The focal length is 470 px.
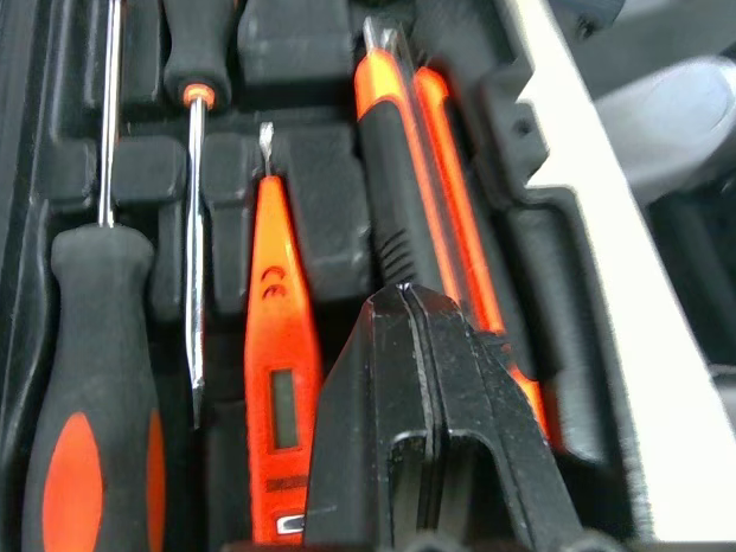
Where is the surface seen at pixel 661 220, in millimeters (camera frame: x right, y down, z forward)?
(222, -42, 351)

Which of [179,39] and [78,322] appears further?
[179,39]

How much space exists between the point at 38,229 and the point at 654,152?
35.4 centimetres

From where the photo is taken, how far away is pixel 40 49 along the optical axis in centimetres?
13.0

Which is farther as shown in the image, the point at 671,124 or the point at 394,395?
the point at 671,124

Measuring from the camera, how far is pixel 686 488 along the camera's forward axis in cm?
12.1

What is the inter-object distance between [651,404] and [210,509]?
116 mm

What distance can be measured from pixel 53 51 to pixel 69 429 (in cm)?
10.9

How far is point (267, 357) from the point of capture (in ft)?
0.34

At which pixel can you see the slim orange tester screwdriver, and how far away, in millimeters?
(279, 371), 104 millimeters

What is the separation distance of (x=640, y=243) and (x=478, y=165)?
6.0 centimetres

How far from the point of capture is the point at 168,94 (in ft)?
0.45

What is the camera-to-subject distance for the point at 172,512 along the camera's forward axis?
101mm

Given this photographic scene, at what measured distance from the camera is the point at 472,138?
133mm

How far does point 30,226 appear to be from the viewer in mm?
112

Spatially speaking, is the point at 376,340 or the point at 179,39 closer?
the point at 376,340

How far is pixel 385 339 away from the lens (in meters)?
0.07

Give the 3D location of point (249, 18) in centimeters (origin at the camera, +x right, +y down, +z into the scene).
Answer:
(-3.6, -7.8, 14.0)
